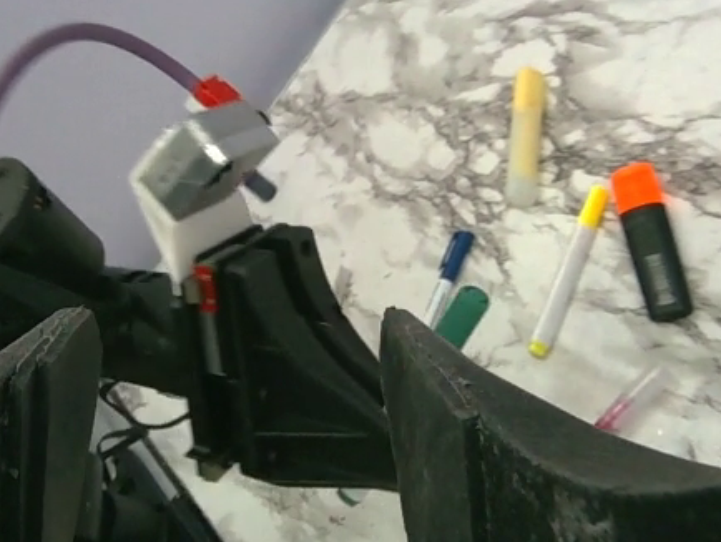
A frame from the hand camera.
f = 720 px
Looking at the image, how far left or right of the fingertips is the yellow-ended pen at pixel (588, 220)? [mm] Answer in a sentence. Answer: Lining my fingers up with the yellow-ended pen at pixel (588, 220) takes a sideways move of 222 millimetres right.
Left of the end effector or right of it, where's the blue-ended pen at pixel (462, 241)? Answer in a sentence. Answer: Relative to my fingers, the blue-ended pen at pixel (462, 241) is on my right.
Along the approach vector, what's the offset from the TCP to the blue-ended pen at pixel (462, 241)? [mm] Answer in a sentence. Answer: Along where the gripper points, the separation between its tips and the blue-ended pen at pixel (462, 241) is 258 millimetres.
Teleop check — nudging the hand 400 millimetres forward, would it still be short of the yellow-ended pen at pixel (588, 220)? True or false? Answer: false
